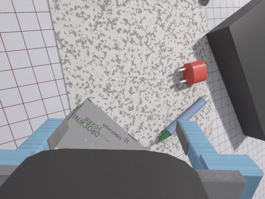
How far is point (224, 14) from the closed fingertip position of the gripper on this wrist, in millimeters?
315

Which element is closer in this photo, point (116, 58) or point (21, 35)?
point (21, 35)

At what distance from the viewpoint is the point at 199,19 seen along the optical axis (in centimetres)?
26.6

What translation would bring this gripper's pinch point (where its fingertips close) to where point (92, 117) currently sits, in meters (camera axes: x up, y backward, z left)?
(-0.004, -0.076, 0.043)

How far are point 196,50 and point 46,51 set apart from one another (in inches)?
9.33

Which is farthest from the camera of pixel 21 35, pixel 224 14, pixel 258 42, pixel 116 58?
pixel 224 14

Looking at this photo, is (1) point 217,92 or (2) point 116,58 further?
(1) point 217,92

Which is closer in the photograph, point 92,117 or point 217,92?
point 92,117

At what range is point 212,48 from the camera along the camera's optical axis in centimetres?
28.0

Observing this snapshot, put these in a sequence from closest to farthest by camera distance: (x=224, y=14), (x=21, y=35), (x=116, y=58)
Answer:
(x=21, y=35) < (x=116, y=58) < (x=224, y=14)

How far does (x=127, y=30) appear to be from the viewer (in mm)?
213

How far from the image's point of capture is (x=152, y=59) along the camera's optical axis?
0.234m

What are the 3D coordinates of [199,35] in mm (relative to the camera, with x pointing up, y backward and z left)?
(116, -269, -120)

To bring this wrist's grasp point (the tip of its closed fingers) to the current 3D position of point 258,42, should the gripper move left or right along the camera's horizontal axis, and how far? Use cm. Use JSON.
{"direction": "right", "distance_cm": 23.6}

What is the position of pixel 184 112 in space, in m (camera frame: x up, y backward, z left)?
(-0.022, -0.265, -0.093)

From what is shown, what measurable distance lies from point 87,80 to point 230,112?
0.306 meters

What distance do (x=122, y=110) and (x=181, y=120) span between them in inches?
4.13

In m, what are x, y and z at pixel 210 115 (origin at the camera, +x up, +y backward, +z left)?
(-0.031, -0.299, -0.157)

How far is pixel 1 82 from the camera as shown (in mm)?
162

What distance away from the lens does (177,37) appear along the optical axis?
0.820 feet

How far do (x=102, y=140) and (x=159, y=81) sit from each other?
0.414 ft

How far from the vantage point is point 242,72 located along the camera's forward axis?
263 millimetres

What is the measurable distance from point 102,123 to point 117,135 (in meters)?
0.029

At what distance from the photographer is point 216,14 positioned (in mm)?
283

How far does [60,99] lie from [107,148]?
8.9cm

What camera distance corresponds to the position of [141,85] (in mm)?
230
